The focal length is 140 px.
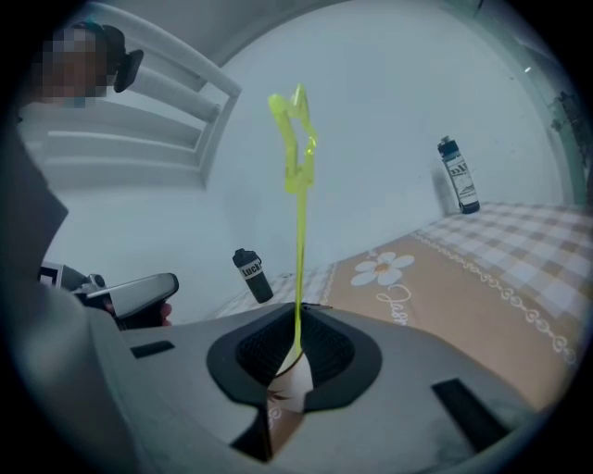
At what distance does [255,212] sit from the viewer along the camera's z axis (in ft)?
2.267

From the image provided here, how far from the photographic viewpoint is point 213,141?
0.723 meters

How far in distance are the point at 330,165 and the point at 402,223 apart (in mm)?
367

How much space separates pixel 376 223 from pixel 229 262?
80.9 centimetres

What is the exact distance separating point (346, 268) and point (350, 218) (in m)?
0.199

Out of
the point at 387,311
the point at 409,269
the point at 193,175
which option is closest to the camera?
the point at 387,311

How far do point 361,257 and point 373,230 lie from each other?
0.397ft

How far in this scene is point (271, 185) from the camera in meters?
0.634

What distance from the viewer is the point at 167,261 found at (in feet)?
1.654

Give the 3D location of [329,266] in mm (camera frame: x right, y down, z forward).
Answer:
(134, 127, 565)

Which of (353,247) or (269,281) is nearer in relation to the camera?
(353,247)

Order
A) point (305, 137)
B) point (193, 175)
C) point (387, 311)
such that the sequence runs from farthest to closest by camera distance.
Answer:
point (193, 175), point (305, 137), point (387, 311)

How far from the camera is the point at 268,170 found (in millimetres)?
625

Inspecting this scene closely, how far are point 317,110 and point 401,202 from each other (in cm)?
52.7

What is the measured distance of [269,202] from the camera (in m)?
0.653

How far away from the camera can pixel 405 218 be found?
457mm

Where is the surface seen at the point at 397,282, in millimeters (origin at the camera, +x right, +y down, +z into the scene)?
(215, 101, 253)

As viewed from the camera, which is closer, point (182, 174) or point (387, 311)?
point (387, 311)

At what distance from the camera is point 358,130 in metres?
0.457

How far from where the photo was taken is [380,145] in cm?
44.1

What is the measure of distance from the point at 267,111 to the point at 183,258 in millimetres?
854

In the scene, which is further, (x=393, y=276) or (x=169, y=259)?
(x=169, y=259)

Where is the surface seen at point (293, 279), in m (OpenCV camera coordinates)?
(-0.017, 0.192, 0.601)
